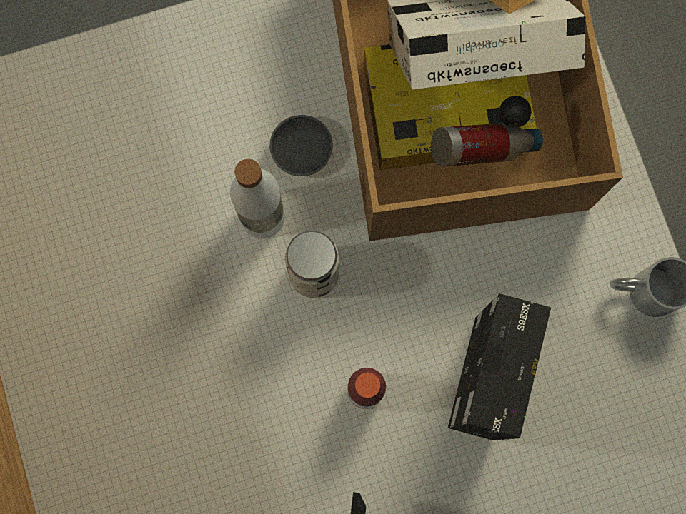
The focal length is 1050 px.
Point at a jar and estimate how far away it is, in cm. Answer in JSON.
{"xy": [312, 264], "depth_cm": 125.8}
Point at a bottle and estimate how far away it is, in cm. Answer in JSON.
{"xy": [256, 200], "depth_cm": 123.9}
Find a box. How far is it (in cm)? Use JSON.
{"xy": [483, 40], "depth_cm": 121.6}
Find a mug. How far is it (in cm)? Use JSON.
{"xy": [661, 286], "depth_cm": 138.8}
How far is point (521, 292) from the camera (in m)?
1.391
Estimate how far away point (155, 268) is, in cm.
139.5
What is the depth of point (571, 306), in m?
1.387
